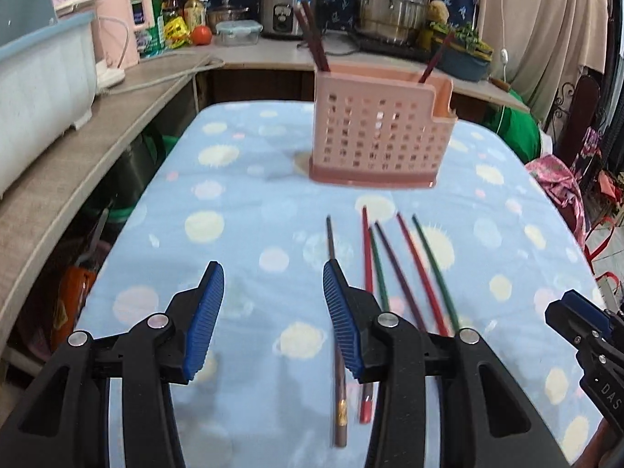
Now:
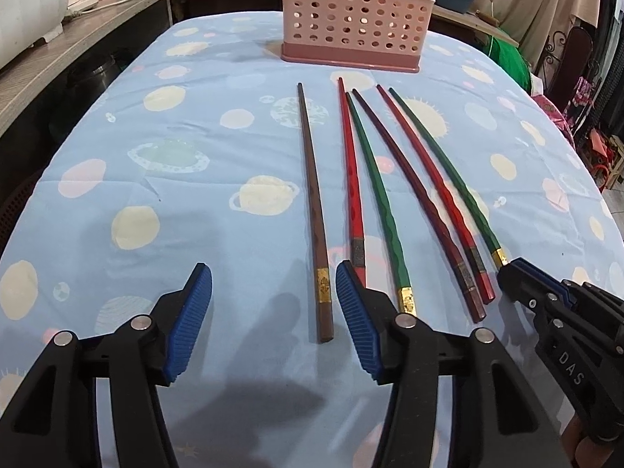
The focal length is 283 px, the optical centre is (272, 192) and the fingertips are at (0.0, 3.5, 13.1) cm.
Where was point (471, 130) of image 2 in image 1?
[477, 253]
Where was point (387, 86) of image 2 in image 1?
[406, 213]
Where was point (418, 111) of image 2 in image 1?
[431, 241]
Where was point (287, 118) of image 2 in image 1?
[318, 260]
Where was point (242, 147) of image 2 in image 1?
[280, 292]
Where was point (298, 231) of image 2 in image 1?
[325, 372]
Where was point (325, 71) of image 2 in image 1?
[351, 197]
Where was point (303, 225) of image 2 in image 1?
[329, 367]
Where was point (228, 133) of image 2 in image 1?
[268, 277]
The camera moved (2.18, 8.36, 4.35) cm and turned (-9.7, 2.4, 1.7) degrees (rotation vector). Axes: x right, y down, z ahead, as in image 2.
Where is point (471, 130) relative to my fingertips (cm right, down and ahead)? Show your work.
Same point in image 1: (477, 253)
Lens distortion: too large to triangulate
Depth by eye ≈ 23.7 cm
Right of the camera ≈ 20.9 cm
Down from the camera ≈ -6.5 cm
Offset = (right, down, depth) − fingertips = (20.9, -6.5, 23.7) − (0.0, 3.5, 13.1) = (20.9, -10.0, 10.6) cm
If I closed now, would that point be between the fingertips? no
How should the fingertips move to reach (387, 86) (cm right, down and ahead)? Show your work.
Same point in image 1: (406, 213)
Lens distortion: too large to triangulate
Depth by eye ≈ 28.1 cm
Right of the camera ≈ 12.9 cm
Down from the camera ≈ -11.8 cm
Offset = (right, down, depth) − fingertips = (12.9, -11.8, 28.1) − (0.0, 3.5, 13.1) = (12.9, -15.3, 15.0) cm
If I closed now, would that point be between the fingertips? no
